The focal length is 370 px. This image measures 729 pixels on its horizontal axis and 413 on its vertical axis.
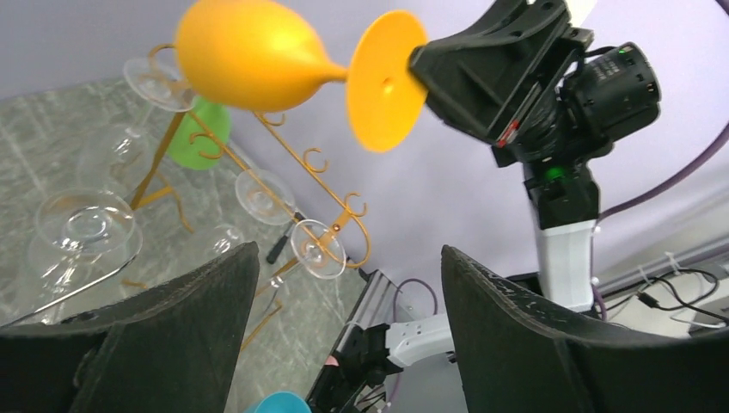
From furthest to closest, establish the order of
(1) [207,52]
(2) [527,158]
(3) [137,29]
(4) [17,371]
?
1. (3) [137,29]
2. (2) [527,158]
3. (1) [207,52]
4. (4) [17,371]

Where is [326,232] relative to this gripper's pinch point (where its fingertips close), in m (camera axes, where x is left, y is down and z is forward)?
(0.035, 0.009, 0.266)

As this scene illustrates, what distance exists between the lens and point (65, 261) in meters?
0.245

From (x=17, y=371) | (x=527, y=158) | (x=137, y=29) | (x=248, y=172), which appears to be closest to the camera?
(x=17, y=371)

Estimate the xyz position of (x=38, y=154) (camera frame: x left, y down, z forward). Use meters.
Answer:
(0.516, -0.086, 0.582)

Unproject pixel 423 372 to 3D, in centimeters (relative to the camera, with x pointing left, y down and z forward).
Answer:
(-14.1, 38.5, 86.8)

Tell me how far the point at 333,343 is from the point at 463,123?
61.6 centimetres

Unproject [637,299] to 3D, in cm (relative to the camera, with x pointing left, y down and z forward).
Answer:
(-52.4, 17.4, 70.2)

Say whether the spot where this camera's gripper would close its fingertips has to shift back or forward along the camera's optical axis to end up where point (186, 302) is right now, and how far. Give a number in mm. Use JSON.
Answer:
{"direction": "back", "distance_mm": 60}

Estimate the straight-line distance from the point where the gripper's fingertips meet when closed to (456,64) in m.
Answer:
0.149

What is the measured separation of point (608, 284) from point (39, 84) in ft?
3.683

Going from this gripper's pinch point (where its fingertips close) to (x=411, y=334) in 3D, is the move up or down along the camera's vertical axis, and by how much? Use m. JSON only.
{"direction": "down", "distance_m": 0.195}

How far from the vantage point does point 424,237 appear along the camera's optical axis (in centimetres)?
87.4

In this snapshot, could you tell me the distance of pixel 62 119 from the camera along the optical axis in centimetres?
63.8

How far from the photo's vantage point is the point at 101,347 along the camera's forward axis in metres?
0.060

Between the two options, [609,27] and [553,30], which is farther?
[609,27]

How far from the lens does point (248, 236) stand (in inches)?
30.11

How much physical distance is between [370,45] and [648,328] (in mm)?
772

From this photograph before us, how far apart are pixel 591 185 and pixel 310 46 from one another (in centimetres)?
29.2

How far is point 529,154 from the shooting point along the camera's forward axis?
0.336m

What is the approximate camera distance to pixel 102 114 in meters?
0.694

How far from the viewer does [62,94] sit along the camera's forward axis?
66.3 cm

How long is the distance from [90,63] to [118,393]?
2.715ft

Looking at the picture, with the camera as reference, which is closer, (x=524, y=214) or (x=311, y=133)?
(x=524, y=214)

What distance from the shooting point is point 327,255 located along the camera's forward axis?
1.304 ft

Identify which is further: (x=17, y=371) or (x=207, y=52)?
(x=207, y=52)

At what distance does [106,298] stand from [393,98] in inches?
21.38
